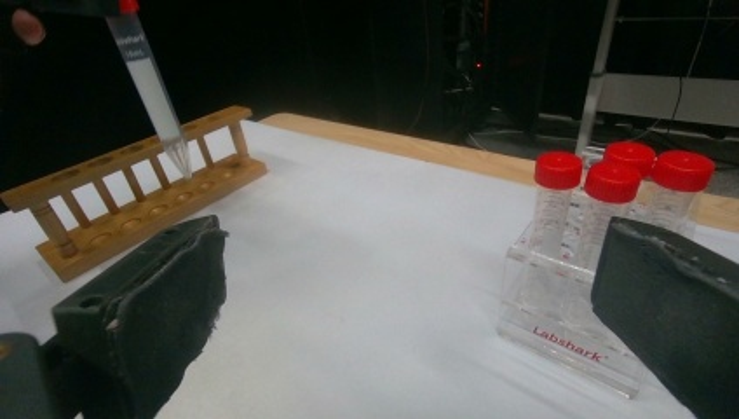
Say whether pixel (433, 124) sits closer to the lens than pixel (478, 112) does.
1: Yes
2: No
1
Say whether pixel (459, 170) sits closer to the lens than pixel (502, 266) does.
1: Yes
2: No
2
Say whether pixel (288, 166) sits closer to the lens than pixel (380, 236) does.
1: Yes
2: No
2
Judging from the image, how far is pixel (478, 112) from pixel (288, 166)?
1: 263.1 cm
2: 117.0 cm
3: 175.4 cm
3
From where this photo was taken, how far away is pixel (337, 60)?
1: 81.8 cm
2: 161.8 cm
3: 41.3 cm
2
